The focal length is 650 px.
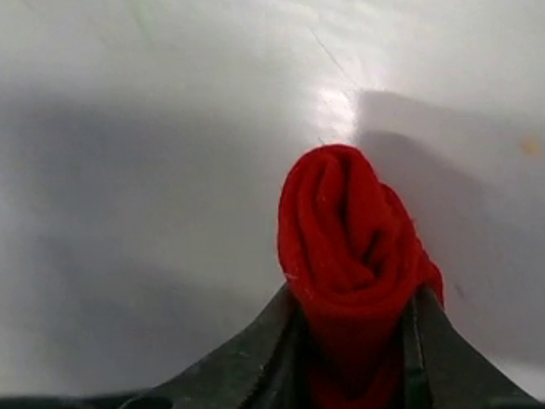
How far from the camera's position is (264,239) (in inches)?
6.32

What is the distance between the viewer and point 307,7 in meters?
0.134

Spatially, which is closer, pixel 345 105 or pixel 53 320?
pixel 345 105

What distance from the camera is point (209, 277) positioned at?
0.171 m

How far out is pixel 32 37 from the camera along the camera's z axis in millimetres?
161

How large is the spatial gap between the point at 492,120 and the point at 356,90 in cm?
2.9

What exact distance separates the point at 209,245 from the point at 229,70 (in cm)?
4.5

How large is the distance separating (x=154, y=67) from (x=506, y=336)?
102 millimetres

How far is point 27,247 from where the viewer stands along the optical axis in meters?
0.190

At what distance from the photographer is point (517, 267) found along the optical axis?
13.9cm

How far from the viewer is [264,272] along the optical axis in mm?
165

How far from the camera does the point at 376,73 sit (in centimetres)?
13.4

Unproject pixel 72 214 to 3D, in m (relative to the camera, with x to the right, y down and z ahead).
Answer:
(-0.051, 0.003, 0.179)

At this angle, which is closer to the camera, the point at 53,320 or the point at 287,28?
the point at 287,28

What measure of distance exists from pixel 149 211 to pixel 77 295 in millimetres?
39

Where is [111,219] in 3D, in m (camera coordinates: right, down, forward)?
(-0.040, 0.004, 0.175)

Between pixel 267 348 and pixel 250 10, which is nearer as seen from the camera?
pixel 267 348

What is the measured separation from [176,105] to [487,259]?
7.9cm

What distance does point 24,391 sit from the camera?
215 millimetres

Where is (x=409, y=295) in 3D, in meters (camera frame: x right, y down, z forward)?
(0.025, 0.016, 0.115)

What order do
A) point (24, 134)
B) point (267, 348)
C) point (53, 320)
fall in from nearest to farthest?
point (267, 348) < point (24, 134) < point (53, 320)

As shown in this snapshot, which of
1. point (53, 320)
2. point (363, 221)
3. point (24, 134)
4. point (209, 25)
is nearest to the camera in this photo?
point (363, 221)

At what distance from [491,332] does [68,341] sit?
12.1 centimetres
